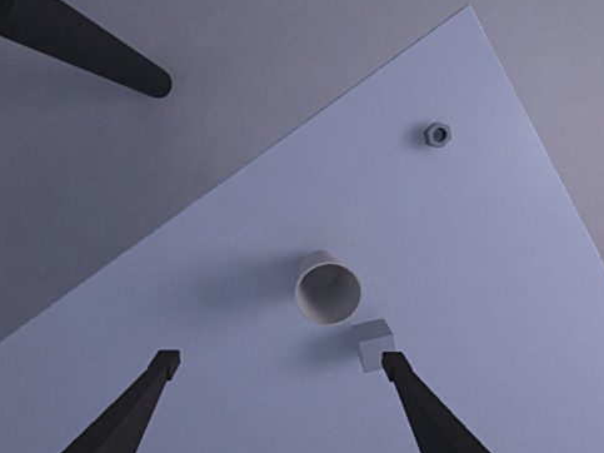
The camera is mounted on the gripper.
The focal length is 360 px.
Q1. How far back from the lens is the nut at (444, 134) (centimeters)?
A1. ~52.6 cm

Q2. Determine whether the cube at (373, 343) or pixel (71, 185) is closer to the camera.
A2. The cube at (373, 343)

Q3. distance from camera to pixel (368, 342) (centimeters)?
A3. ~54.1 cm

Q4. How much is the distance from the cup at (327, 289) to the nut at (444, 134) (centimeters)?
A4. ~28.8 cm

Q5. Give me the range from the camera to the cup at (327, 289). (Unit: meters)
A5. ~0.561 m

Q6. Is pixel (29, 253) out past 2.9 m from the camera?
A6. No

